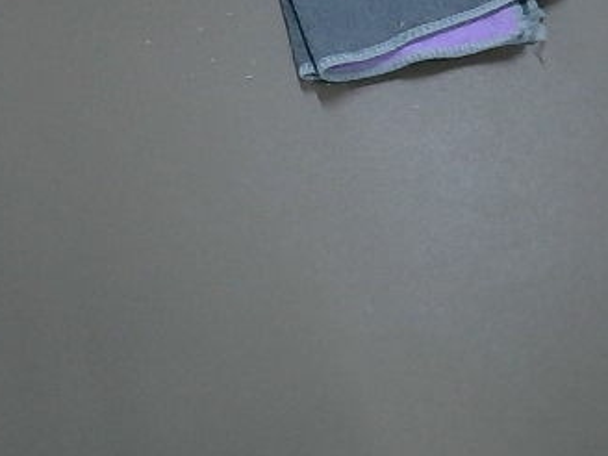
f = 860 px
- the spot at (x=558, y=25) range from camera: 16.6 inches
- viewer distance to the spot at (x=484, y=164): 15.5 inches
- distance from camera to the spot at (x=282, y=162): 16.1 inches
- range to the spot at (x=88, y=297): 15.4 inches
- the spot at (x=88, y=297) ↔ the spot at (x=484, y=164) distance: 7.4 inches
